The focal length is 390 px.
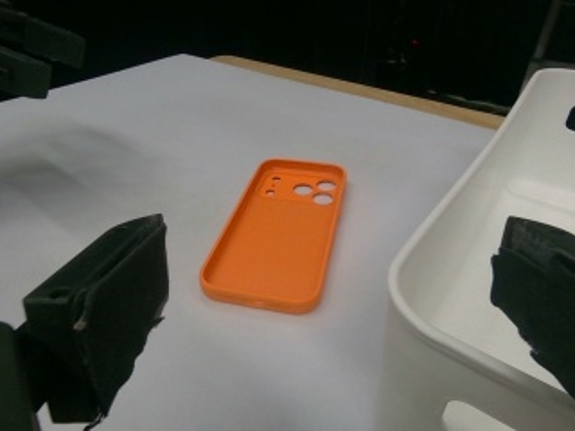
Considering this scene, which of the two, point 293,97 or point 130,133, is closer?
point 130,133

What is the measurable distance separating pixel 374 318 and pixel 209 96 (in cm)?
39.4

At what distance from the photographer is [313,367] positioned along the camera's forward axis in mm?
197

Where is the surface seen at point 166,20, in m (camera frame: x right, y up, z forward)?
(-0.415, 0.666, 1.328)

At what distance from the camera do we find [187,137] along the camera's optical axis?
413mm

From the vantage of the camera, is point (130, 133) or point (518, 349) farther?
point (130, 133)

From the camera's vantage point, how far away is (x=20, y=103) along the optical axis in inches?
19.84

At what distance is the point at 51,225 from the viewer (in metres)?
0.295

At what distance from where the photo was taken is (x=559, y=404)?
0.074 meters

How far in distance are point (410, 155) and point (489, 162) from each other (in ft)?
0.600

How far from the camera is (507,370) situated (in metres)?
0.090

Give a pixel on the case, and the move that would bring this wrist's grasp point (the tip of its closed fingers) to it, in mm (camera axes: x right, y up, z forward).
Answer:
[275,236], offset (-18, -8, 165)

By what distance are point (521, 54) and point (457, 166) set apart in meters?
1.589

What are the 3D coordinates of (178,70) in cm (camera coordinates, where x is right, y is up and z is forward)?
(-16.9, 22.4, 60.5)

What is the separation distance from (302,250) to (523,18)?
1.724 m

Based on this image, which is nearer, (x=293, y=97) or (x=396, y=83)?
(x=293, y=97)

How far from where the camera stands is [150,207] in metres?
0.311

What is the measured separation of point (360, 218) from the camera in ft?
0.967
